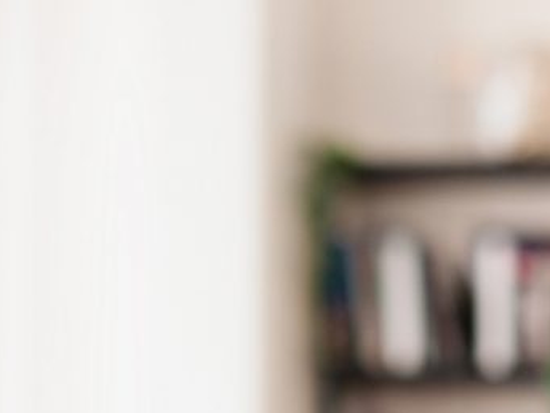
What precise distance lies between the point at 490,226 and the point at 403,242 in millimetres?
365

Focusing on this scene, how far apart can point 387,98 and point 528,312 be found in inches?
26.5

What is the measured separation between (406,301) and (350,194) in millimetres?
432

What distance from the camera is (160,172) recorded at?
376cm

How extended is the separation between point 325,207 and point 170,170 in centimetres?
50

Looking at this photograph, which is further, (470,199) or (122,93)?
(470,199)

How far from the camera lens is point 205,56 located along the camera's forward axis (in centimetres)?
380

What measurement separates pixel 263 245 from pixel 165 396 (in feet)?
1.14

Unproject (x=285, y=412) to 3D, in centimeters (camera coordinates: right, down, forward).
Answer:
(2, 43, 405)

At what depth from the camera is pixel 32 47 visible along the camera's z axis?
3.64 metres

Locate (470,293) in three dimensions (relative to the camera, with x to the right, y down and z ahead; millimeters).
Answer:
(426, 190, 4226)

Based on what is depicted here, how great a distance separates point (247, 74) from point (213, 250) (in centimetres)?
35

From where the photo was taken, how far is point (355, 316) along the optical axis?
4.20 meters

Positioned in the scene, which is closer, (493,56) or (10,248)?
(10,248)

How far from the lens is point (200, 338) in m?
3.79

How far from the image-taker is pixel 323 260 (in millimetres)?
4183

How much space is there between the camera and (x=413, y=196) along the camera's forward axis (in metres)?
4.47

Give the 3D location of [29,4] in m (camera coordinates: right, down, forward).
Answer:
(-0.45, -0.37, 3.65)

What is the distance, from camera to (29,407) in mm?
3605

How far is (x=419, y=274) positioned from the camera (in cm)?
412
